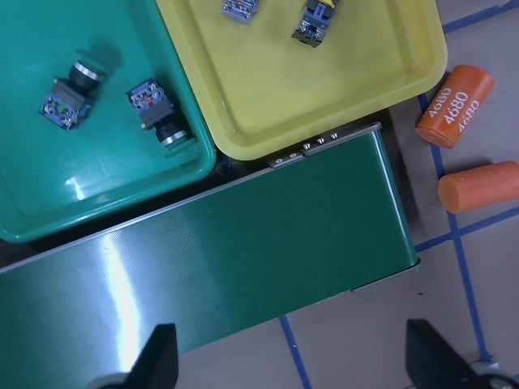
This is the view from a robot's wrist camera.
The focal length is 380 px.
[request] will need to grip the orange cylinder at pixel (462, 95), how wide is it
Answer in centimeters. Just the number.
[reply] 4.4
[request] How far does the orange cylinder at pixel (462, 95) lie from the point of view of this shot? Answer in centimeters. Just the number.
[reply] 39.5
